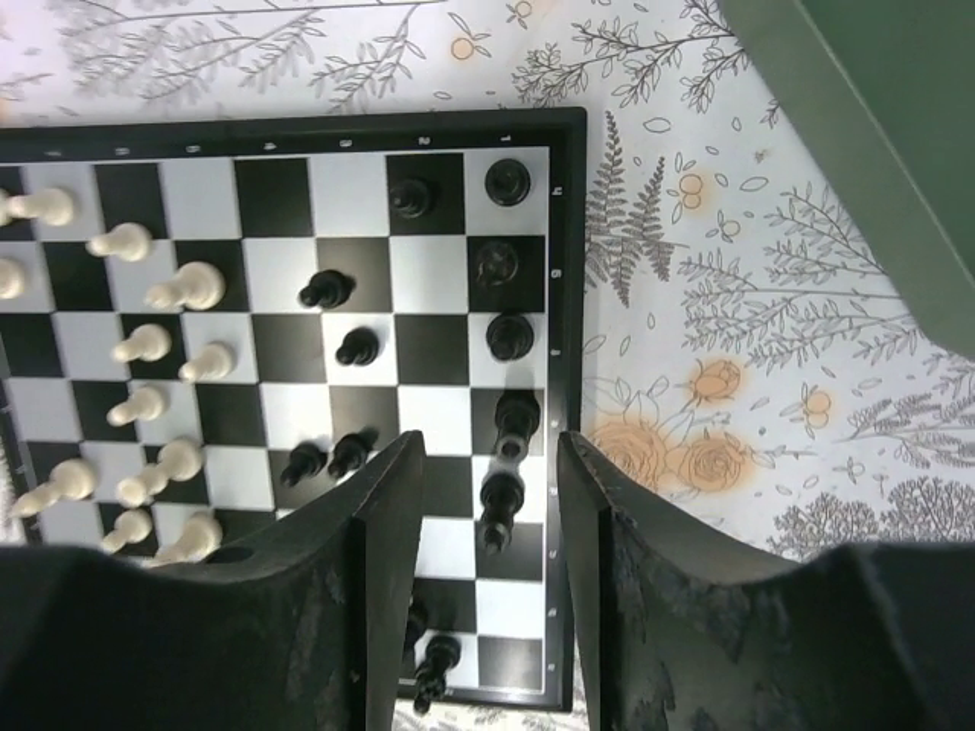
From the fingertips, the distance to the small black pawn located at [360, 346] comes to 12 cm.
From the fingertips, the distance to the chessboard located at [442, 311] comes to 11 cm.
